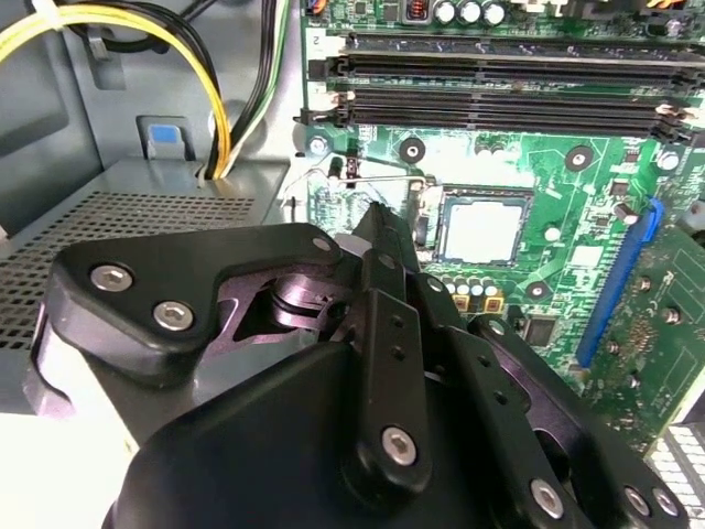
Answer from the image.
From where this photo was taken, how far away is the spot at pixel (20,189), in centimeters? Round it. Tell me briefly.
In camera coordinates, the spot at pixel (20,189) has a depth of 18 centimeters.
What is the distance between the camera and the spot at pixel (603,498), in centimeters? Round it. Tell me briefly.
The camera is separated from the spot at pixel (603,498) by 8 centimeters.
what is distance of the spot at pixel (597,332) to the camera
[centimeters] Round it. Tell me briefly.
From where the picture was taken, the spot at pixel (597,332) is about 24 centimeters away.
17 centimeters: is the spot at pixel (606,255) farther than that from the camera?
Yes
